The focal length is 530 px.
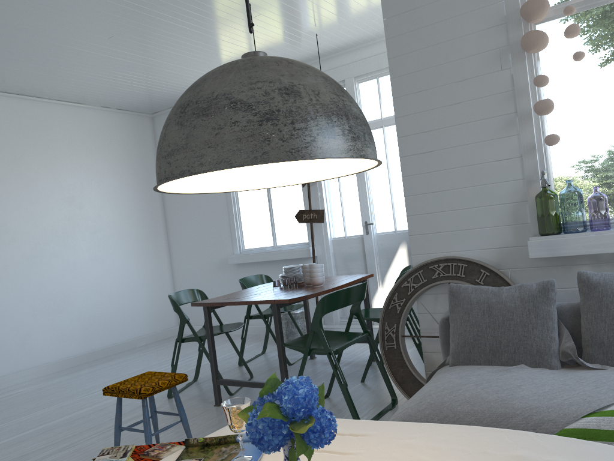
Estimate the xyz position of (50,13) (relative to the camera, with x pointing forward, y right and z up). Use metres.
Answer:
(4.81, -2.32, 2.05)

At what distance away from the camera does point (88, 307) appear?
7.54 metres

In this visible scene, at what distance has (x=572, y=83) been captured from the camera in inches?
134

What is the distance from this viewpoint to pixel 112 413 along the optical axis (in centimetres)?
485

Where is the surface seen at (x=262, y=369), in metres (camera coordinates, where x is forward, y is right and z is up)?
(5.81, -0.49, -1.41)

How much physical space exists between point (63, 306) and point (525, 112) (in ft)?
20.6

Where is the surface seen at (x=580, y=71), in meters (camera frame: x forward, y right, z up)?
(3.36, 1.73, 1.07)

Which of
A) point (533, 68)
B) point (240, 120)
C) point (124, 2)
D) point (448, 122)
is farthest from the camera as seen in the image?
point (124, 2)

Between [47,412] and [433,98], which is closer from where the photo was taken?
[433,98]

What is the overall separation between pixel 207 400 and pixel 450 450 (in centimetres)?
364

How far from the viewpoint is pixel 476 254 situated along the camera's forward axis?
374 cm

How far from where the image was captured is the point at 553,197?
623cm

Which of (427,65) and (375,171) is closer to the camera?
(427,65)

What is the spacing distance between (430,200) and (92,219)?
555 cm

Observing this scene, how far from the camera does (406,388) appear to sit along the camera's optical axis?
3.90m

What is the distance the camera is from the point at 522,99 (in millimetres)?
3489

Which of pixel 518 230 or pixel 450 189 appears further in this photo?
pixel 450 189

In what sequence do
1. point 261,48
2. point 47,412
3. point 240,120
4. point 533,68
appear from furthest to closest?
point 261,48
point 47,412
point 533,68
point 240,120

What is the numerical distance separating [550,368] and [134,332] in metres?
6.63

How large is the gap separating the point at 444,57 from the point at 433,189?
0.93 meters

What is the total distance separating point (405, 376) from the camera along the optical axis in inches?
154

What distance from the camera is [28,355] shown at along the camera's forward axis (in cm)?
677

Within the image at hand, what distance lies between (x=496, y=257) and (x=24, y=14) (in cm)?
453
